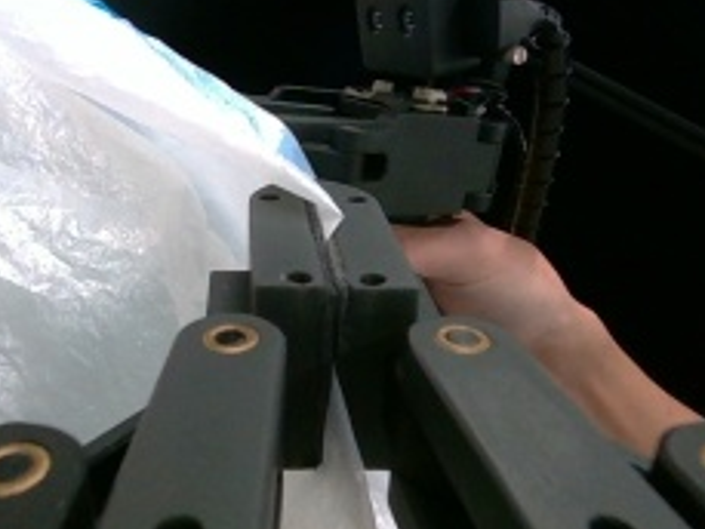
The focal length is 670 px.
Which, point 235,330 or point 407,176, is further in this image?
point 407,176

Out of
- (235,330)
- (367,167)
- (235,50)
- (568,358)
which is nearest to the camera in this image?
(235,330)

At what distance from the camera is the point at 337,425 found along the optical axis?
3.74 inches

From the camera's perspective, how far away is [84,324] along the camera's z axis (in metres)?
0.123

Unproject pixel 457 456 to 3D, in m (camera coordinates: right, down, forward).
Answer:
(0.010, 0.019, 0.066)

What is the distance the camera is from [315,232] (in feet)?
0.347

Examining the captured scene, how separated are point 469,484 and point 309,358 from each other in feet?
0.101

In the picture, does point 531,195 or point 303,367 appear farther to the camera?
point 531,195

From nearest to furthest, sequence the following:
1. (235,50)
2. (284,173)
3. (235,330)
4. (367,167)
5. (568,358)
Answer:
(235,330), (284,173), (367,167), (568,358), (235,50)

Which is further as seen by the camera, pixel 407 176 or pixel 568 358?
pixel 568 358

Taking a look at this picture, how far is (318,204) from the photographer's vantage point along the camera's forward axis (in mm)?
117

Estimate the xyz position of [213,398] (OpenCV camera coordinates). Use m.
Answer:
(-0.014, 0.014, 0.066)

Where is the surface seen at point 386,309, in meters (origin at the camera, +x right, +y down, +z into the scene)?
(0.004, 0.006, 0.089)

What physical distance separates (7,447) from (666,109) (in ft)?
4.051

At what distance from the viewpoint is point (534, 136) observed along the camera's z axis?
0.246m

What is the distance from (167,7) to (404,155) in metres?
1.299

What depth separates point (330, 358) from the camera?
0.089 metres

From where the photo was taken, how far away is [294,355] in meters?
0.088

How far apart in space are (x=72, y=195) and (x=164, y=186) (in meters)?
0.020

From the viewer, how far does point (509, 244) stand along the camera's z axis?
0.240 metres

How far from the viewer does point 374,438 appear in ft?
0.301

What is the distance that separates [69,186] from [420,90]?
123 millimetres

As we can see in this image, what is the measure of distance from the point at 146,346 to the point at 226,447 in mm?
72
